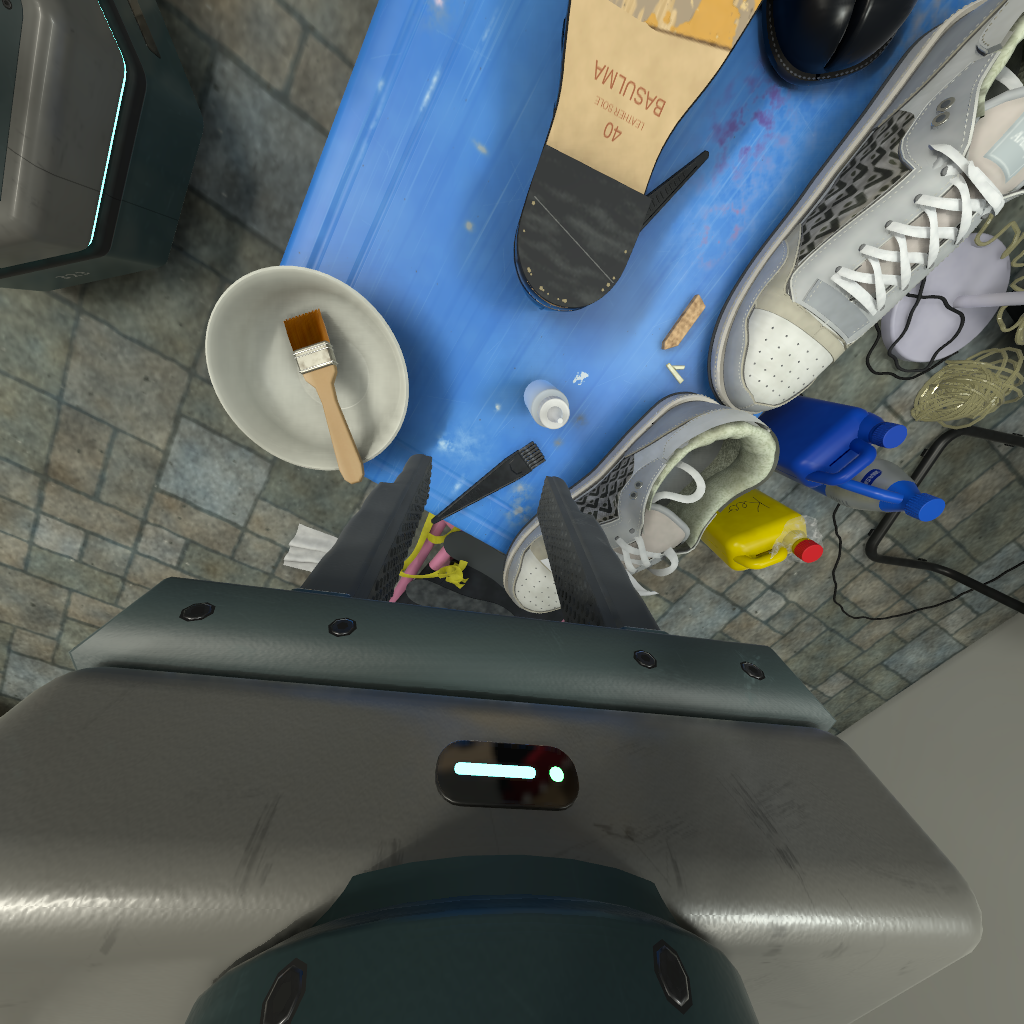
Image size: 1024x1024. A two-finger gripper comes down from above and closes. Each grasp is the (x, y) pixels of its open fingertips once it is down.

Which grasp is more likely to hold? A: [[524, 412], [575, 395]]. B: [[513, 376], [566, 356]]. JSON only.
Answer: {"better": "A", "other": "misses"}

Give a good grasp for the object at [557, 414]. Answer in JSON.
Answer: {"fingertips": [[529, 429], [573, 389]]}

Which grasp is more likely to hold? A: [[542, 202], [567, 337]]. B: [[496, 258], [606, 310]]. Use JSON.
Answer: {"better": "B", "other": "finger_hits_object"}

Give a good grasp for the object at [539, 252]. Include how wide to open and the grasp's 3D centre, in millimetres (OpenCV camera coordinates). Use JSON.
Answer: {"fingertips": [[503, 262], [616, 287]], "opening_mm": 85, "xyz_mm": [36, -172, 273]}

